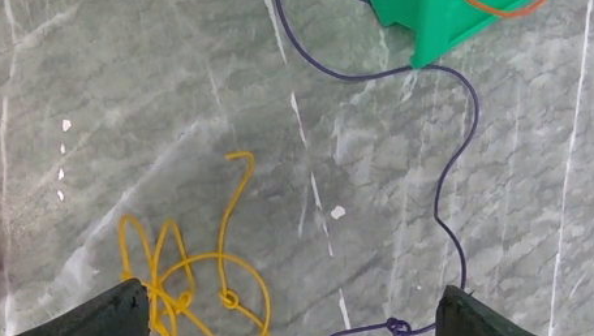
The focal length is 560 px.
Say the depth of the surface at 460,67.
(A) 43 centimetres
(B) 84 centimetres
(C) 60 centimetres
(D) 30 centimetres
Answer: (D)
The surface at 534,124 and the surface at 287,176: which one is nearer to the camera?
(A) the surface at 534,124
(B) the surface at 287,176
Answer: (B)
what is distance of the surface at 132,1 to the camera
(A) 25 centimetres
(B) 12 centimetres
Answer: (A)
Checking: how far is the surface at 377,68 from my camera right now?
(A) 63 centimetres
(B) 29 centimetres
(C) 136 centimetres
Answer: (B)
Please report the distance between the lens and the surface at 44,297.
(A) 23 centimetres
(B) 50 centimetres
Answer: (A)
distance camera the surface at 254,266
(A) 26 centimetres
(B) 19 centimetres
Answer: (A)
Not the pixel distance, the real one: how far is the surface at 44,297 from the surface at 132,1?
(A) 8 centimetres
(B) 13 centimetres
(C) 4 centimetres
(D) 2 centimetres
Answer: (B)
